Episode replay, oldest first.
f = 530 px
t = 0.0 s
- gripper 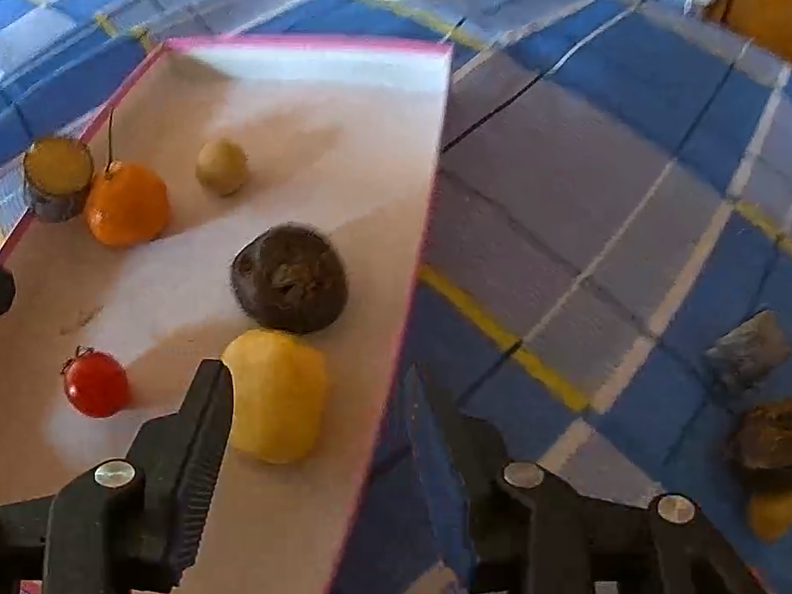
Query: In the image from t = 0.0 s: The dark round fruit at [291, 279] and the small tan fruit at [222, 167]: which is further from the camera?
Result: the small tan fruit
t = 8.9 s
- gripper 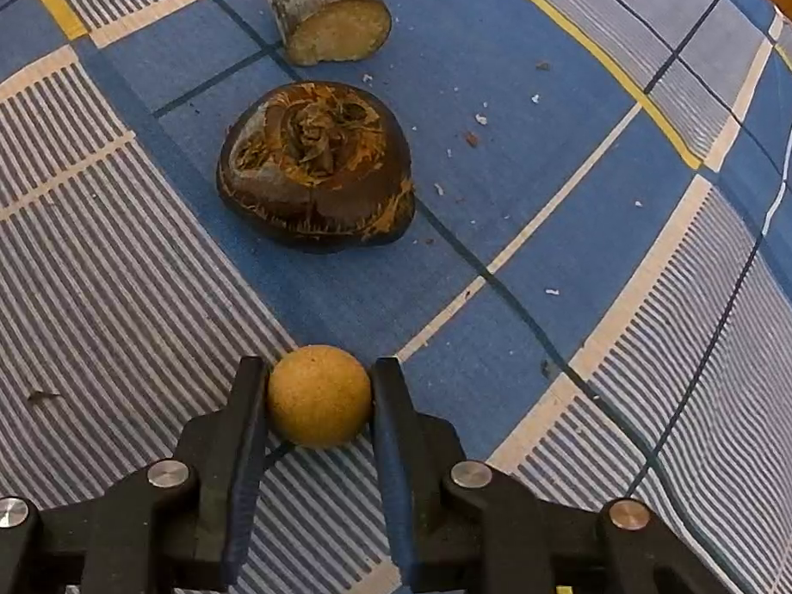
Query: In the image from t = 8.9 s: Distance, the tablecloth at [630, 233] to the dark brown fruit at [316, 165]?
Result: 11.0 centimeters
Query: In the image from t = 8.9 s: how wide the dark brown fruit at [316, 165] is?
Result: 4.8 centimeters
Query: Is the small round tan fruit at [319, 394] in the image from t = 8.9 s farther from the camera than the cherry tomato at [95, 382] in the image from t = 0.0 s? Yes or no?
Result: no
